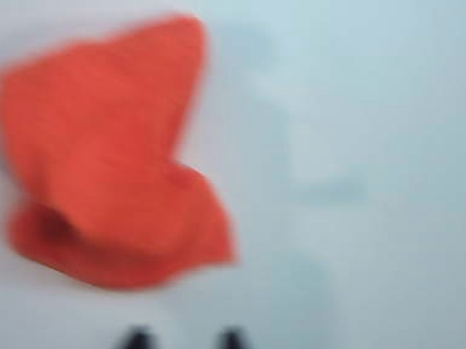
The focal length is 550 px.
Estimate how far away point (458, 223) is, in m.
0.45
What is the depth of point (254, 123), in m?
0.36
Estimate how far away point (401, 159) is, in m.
0.42
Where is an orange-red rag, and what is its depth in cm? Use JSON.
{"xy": [89, 115], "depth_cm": 27.0}
